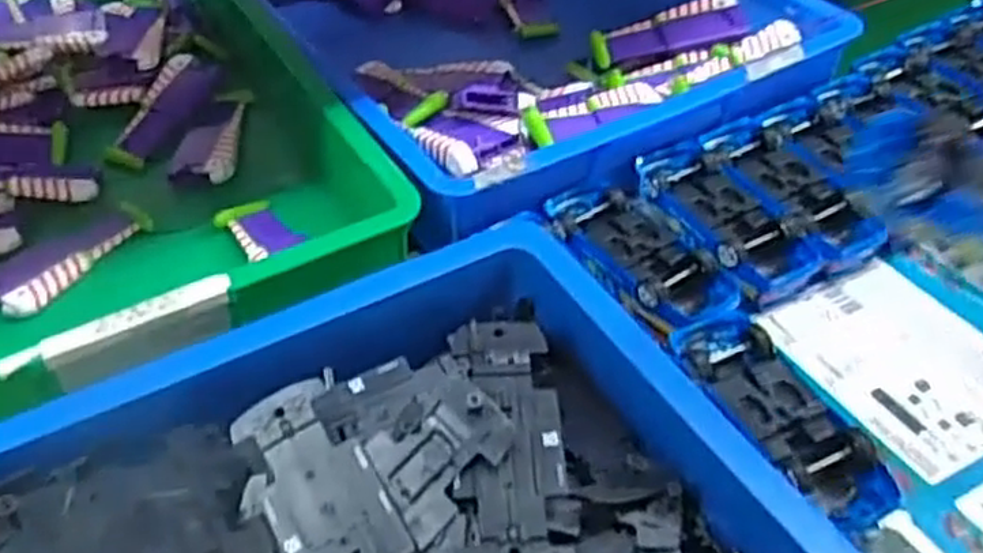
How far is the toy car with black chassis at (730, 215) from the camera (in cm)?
59.5
